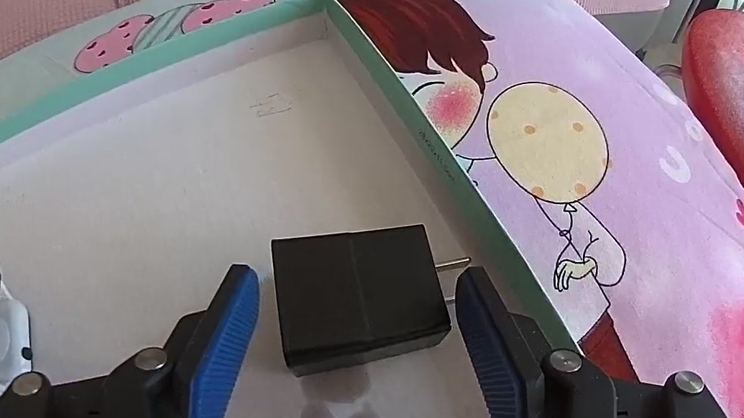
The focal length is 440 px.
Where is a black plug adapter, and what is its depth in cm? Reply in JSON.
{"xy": [359, 309], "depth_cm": 12.5}
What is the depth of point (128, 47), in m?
0.259
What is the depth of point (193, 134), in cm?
20.6
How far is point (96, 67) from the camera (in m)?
0.249
